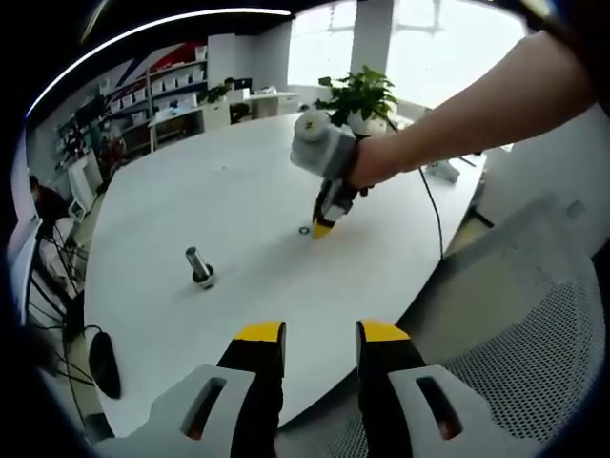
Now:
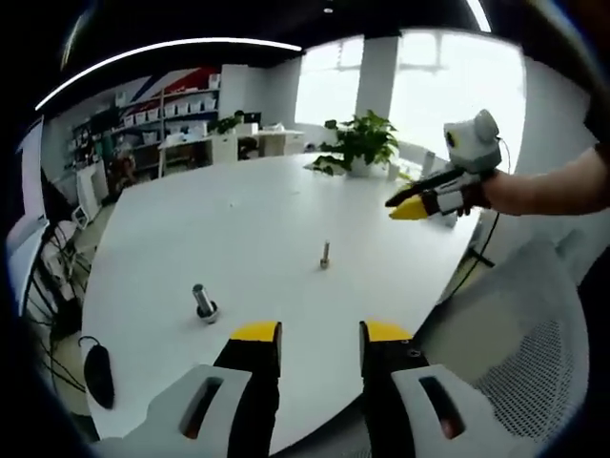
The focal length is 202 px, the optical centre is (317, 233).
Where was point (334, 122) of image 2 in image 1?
[328, 79]
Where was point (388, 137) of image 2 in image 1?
[385, 93]
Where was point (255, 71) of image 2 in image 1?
[243, 39]
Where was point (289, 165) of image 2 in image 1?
[282, 126]
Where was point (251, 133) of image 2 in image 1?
[242, 98]
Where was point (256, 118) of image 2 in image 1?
[247, 84]
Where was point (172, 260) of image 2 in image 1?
[167, 229]
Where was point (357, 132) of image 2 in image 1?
[353, 88]
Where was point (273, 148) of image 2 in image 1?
[266, 110]
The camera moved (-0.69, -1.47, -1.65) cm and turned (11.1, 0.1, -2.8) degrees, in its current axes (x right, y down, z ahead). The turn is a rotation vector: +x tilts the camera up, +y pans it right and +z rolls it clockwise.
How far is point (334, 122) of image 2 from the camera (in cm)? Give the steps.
In image 1: (328, 79)
Lens distortion: too large to triangulate
Estimated depth ≈ 90.5 cm
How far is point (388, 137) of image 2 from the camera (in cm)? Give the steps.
In image 1: (385, 93)
Lens distortion: too large to triangulate
Estimated depth ≈ 90.4 cm
